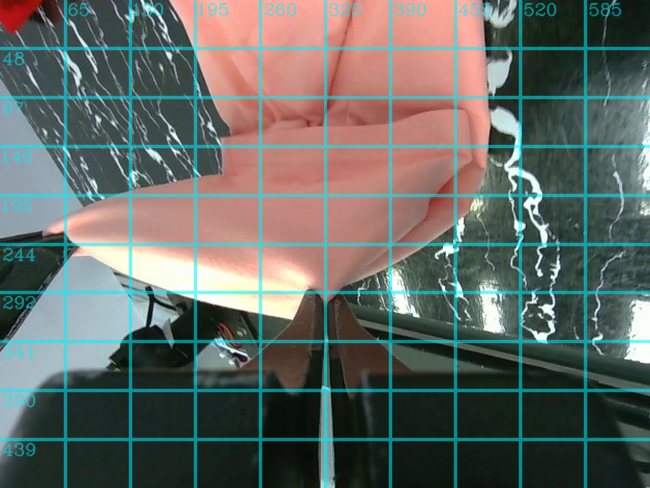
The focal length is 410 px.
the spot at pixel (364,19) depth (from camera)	9.3 in
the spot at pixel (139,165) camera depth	20.2 in
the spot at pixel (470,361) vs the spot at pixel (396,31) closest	the spot at pixel (396,31)
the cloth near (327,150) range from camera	10.2 in
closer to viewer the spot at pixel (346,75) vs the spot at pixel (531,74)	the spot at pixel (531,74)
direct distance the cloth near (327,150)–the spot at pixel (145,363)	16.4 in
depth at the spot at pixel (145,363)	20.8 in
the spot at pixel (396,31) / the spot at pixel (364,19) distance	0.9 in
